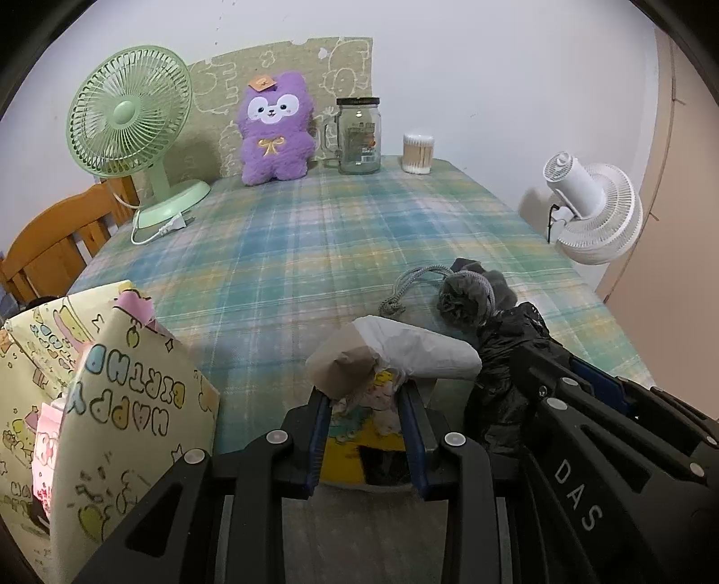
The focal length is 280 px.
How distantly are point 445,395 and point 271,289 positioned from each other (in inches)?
6.36

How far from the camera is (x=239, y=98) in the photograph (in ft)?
1.235

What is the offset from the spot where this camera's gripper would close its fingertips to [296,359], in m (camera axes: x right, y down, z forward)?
(-0.044, -0.005, 0.048)

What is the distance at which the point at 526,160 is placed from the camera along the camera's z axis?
547 mm

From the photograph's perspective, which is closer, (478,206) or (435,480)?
(435,480)

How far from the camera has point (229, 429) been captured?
141mm

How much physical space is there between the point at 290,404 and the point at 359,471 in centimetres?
6.5

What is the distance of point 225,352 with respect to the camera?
0.181 m

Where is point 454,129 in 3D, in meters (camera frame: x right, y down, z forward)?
(0.205, -0.410, 0.489)

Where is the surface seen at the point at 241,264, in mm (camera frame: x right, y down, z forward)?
(-122, -50, 256)

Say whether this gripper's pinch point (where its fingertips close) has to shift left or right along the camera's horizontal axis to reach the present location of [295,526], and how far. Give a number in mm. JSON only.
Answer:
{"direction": "left", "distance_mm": 33}

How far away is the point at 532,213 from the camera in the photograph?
669 millimetres

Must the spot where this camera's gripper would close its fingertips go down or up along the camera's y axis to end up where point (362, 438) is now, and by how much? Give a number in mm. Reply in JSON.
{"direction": "down", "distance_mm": 21}

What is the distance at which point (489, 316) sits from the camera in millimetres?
163

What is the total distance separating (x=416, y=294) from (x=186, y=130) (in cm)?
57.2

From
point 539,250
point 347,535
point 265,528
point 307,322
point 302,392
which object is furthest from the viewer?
point 539,250

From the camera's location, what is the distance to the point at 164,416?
0.293 feet

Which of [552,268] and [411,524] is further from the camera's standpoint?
[552,268]

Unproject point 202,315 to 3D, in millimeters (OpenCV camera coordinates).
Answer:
(-135, 1, 207)

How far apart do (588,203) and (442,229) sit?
0.472m

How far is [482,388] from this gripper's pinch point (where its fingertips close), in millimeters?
63

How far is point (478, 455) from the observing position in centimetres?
6.7

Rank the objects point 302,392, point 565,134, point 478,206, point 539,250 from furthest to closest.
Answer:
point 565,134 → point 478,206 → point 539,250 → point 302,392

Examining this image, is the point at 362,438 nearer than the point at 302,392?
Yes

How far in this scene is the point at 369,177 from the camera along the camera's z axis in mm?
426

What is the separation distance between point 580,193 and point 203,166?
824 mm

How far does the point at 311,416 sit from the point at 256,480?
3.5cm
